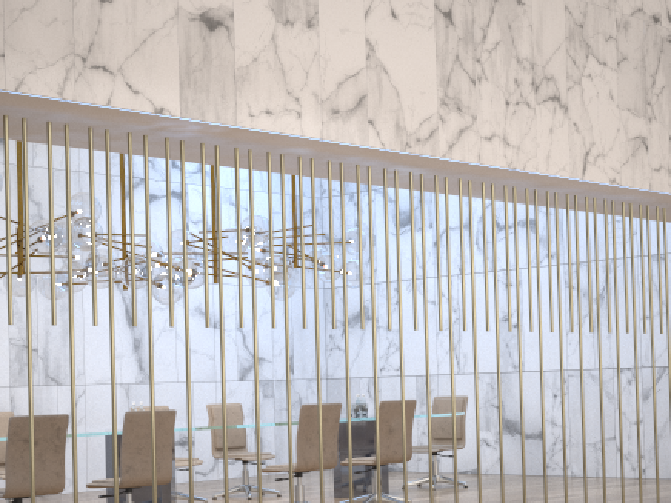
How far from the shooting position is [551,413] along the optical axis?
52.7 ft

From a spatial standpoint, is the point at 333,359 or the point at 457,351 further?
the point at 333,359

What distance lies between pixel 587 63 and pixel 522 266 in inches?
280

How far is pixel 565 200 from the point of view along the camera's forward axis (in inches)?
412

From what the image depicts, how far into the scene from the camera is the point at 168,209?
7.13 m

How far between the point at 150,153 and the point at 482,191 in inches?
92.3

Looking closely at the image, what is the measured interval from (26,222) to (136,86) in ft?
2.79

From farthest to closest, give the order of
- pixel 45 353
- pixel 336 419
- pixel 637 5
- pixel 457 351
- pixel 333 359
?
1. pixel 333 359
2. pixel 457 351
3. pixel 45 353
4. pixel 336 419
5. pixel 637 5

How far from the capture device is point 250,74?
23.8 ft

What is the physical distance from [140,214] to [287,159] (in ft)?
28.7

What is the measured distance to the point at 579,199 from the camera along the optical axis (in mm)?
10391

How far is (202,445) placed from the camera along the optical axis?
17057 mm

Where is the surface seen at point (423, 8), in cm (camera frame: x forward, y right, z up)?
(833, 53, 146)

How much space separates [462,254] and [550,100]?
1251 millimetres

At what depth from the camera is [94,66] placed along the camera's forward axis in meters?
6.55

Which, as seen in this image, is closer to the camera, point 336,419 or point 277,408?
point 336,419

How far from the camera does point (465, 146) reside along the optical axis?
8508 mm

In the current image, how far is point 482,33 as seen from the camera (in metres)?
8.73

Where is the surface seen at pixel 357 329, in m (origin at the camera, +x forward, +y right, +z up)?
(18.37, 0.30, -1.06)

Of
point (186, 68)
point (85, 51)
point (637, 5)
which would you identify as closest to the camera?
point (85, 51)

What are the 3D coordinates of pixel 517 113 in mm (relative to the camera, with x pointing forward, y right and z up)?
(8925, 1182, 893)

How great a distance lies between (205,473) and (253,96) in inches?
413

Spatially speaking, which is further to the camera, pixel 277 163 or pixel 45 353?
pixel 45 353
